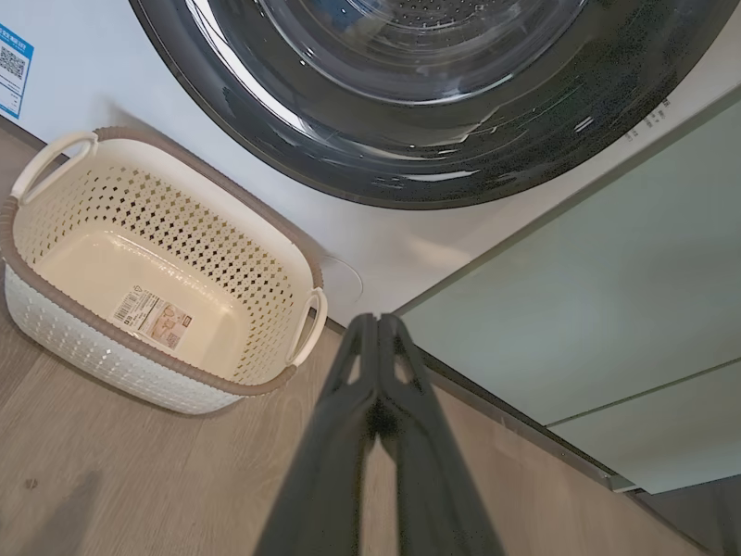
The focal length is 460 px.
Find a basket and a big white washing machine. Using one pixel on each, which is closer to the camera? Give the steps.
Basket: pixel (164, 281), depth ~ 57.2 cm
Big white washing machine: pixel (415, 82), depth ~ 43.0 cm
Depths: 43.0 < 57.2
Closer to the camera: big white washing machine
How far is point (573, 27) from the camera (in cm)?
37.0
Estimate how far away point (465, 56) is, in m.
0.409
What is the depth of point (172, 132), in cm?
49.9
